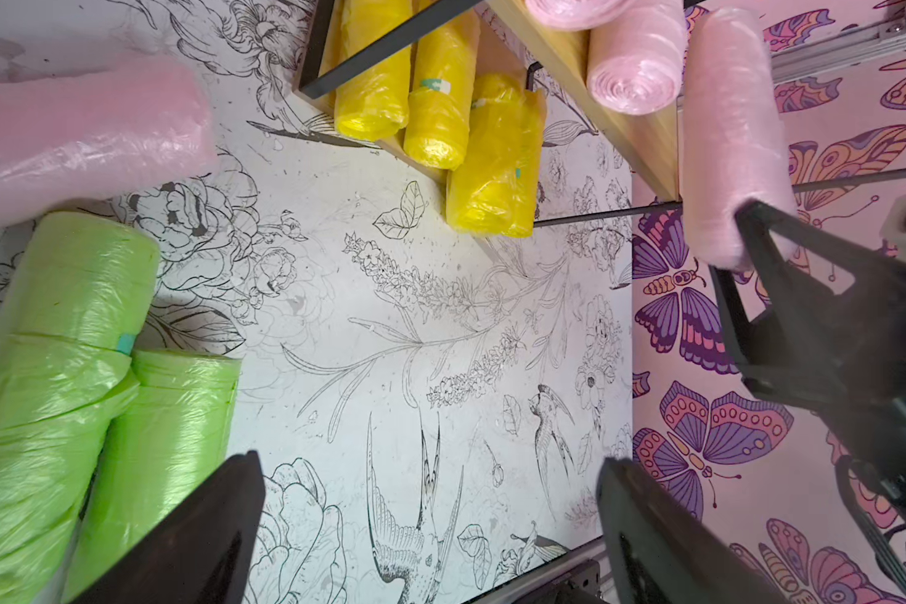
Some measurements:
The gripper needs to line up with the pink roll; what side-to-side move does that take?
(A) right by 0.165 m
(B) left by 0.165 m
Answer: (B)
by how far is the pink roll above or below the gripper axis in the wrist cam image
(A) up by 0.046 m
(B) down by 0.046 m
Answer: (A)
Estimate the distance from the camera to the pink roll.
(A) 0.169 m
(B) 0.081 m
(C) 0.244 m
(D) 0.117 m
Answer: (A)
